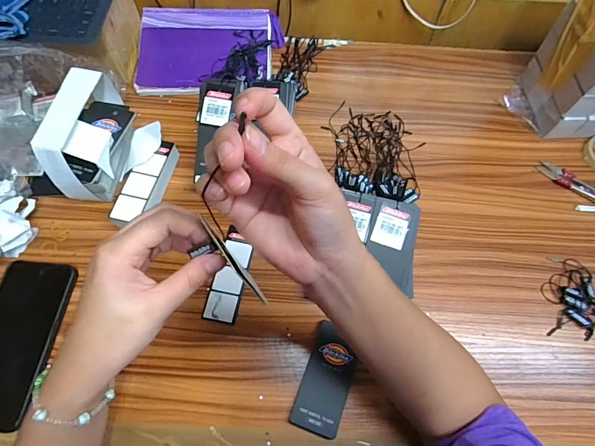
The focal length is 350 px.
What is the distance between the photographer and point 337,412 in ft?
1.206

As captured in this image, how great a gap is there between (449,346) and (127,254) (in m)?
0.253

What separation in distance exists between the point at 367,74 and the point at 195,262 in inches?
18.52

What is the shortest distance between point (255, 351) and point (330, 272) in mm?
213

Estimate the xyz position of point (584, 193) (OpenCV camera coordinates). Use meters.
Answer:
(0.396, -0.041, 0.479)

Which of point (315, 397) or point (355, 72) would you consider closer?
point (315, 397)

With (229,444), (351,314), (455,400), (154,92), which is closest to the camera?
(351,314)

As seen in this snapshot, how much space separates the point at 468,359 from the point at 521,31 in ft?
1.883

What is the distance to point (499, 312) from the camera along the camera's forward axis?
417mm

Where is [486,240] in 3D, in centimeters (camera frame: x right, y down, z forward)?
(24.8, 2.3, 45.6)

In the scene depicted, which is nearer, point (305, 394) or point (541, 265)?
point (305, 394)

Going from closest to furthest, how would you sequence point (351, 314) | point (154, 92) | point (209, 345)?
point (351, 314) → point (209, 345) → point (154, 92)

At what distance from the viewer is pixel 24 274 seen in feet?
1.422

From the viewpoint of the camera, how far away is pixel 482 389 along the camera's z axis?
0.296 meters

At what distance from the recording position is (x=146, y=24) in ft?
1.873

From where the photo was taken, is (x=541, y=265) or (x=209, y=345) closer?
(x=209, y=345)

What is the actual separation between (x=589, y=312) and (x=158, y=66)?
0.677m

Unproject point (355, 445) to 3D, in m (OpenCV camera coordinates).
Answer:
(0.060, 0.228, 0.360)

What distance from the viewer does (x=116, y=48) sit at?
1.647 ft

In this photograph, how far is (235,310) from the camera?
1.346 ft

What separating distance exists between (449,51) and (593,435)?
0.561 m

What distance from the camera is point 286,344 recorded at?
39.8 cm

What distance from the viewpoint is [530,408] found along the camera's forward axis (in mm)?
376
